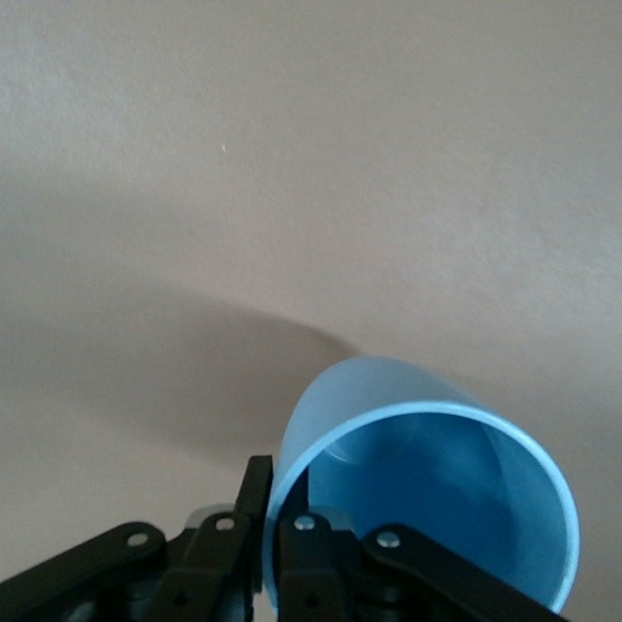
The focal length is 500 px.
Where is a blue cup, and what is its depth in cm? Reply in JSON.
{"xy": [434, 499], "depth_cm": 19.4}
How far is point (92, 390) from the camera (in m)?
0.24
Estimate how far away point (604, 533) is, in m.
0.26
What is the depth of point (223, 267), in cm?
23.0
